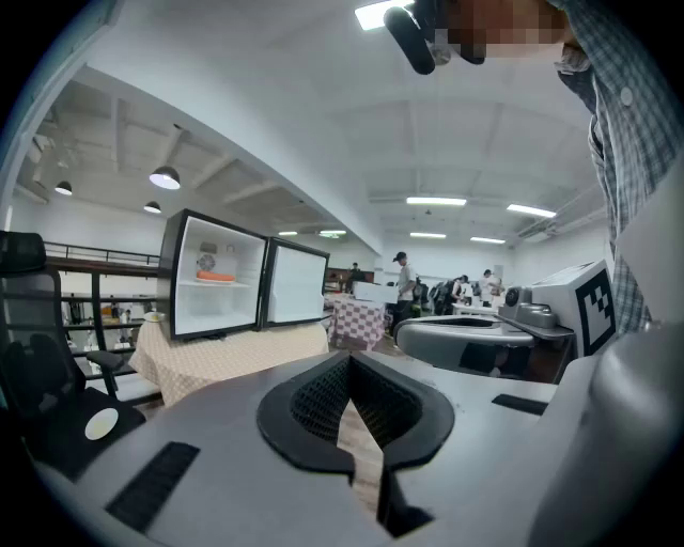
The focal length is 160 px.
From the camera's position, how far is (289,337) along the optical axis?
75.1cm

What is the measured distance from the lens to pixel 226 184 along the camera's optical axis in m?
3.419

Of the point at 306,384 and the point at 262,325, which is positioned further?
the point at 262,325

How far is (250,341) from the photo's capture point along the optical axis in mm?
620

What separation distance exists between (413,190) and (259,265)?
4.230m

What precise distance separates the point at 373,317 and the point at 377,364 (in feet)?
6.187

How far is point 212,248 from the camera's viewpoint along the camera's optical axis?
674 millimetres

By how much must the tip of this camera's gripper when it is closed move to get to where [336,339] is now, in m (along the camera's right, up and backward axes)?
(-0.126, -0.829, -1.877)

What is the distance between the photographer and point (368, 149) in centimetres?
266.8

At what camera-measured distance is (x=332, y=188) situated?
264.9 centimetres

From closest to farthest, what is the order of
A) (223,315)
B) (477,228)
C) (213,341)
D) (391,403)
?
(391,403)
(213,341)
(223,315)
(477,228)

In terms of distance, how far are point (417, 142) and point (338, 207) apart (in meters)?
1.887

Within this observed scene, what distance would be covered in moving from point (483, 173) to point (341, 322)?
157.75 inches

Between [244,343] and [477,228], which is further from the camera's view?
[477,228]

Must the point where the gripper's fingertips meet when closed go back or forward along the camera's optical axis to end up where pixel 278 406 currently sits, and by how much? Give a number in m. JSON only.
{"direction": "back", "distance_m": 0.061}

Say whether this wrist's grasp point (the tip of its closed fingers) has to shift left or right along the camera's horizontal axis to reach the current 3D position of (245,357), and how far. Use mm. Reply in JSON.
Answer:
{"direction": "left", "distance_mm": 371}

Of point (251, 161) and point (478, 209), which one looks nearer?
point (251, 161)

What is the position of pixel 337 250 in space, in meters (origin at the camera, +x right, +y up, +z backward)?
(-0.290, 0.731, -5.762)

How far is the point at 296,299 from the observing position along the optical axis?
2.895 ft

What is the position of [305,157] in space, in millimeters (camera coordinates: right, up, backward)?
(-546, 1544, -1906)

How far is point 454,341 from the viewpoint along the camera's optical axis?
9.2 cm

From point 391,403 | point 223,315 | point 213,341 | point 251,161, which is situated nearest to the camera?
point 391,403

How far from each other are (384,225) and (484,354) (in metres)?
5.988

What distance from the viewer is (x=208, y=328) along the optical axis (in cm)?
51.7

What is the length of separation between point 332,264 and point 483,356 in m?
5.694

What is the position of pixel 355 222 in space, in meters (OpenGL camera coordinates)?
(0.233, 1.115, -3.650)

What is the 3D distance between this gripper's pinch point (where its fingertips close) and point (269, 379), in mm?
62
